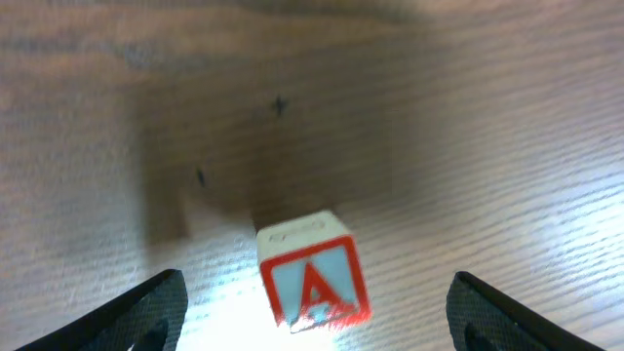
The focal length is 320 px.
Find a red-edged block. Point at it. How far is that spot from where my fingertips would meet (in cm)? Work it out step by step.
Where the fingertips would meet: pixel (311, 287), depth ~ 9.5 cm
Red-edged block: pixel (345, 312), depth ~ 9.3 cm
Ahead = object depth - fingertip depth = 9.3 - 9.5 = -0.2 cm
Right of the fingertips ~ 1.0 cm
Down from the fingertips ~ 0.7 cm
Total distance = sqrt(ahead**2 + right**2 + down**2) = sqrt((-0.2)**2 + 1.0**2 + 0.7**2) = 1.2 cm
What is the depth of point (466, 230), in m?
0.14
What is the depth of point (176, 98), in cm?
10.8
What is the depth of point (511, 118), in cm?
13.7
